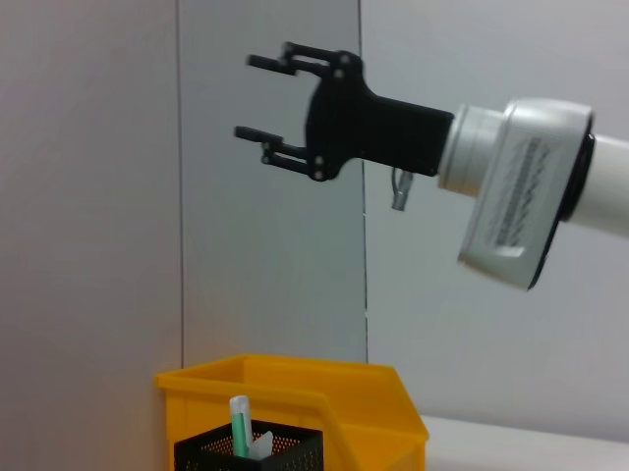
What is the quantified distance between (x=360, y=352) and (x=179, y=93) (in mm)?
491

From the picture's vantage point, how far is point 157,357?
569 millimetres

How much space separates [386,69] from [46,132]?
0.576 meters

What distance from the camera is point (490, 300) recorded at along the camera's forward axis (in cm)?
84.5

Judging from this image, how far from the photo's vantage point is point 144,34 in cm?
56.6

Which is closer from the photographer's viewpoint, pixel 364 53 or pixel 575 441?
pixel 575 441

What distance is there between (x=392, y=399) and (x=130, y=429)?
0.244m

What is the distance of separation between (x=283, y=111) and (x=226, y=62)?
0.115 metres

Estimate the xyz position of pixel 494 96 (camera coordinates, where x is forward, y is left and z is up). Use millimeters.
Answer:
(847, -262, 199)

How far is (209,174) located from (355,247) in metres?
0.332

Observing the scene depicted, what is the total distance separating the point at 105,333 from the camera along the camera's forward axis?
0.521 meters

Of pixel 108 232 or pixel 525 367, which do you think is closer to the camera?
pixel 108 232

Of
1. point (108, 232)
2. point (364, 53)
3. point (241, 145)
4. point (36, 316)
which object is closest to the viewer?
point (36, 316)

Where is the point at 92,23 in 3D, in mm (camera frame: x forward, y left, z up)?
(517, 184, 184)

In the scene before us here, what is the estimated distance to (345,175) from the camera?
0.887m

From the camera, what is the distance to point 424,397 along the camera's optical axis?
88.4 cm

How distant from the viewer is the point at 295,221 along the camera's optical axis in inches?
30.37

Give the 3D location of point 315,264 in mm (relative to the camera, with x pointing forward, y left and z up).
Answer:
(812, -11, -36)

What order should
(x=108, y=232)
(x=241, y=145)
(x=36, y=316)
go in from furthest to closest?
(x=241, y=145)
(x=108, y=232)
(x=36, y=316)

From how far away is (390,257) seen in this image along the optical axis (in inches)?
35.86

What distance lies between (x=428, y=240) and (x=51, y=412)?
22.60 inches

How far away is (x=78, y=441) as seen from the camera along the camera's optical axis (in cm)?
49.6

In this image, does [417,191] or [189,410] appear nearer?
[189,410]
